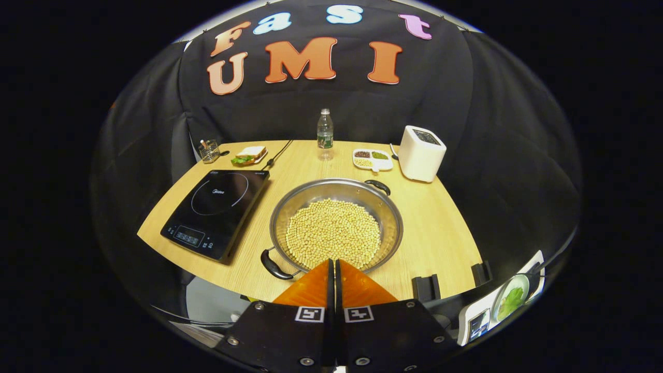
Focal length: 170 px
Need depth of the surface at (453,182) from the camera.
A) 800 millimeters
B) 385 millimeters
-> A)
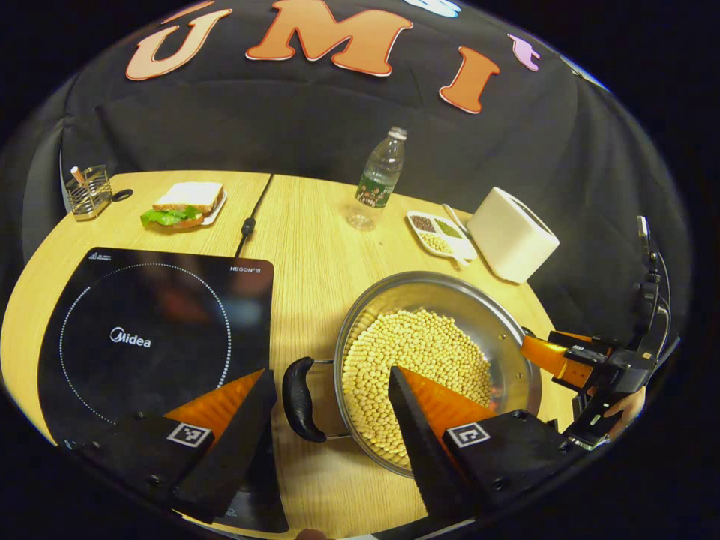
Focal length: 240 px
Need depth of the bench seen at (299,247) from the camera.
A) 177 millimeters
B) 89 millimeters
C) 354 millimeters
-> C)
